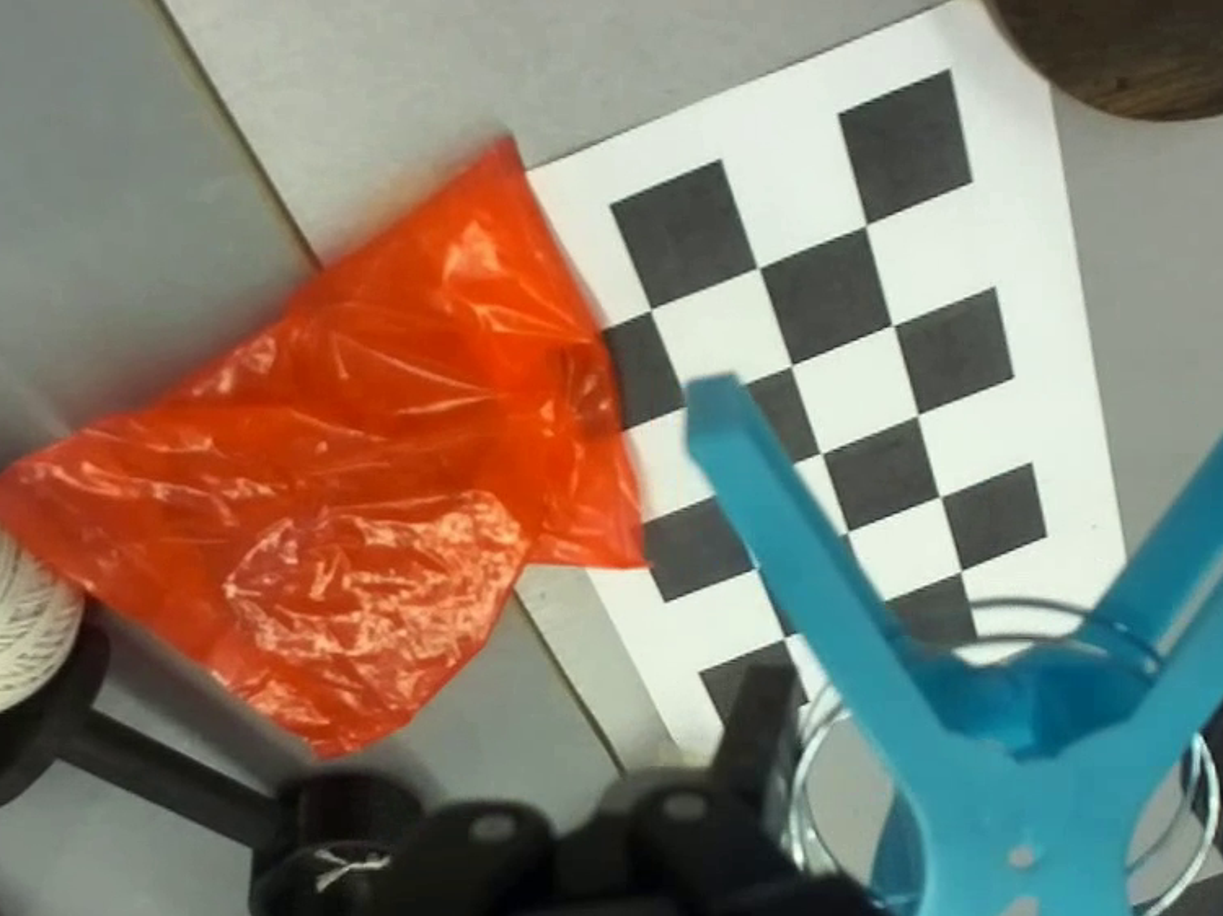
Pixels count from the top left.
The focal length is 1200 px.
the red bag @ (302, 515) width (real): 0.18m
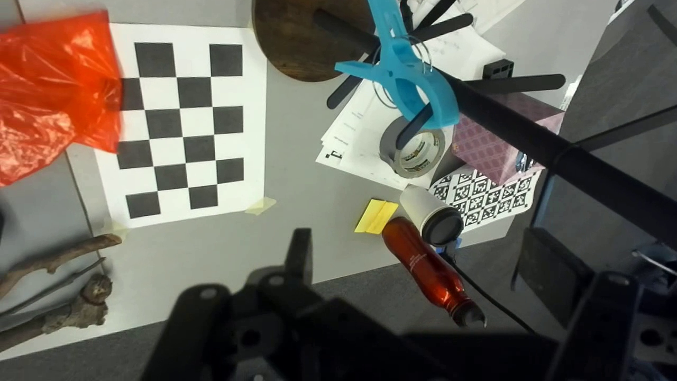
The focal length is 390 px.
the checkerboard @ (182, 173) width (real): 0.18m
